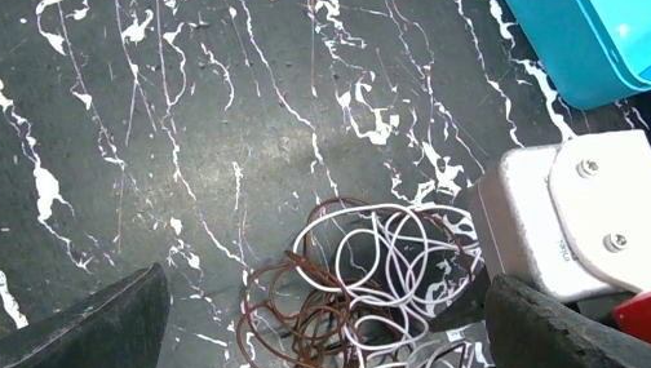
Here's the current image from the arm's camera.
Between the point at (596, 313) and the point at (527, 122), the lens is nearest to the point at (596, 313).
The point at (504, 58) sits 0.378 m from the camera.
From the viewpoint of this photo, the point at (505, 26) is 0.381 m away.
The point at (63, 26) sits 0.304 m from the camera.
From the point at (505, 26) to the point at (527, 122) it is 0.066 m.
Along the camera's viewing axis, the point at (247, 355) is 0.309 m out.
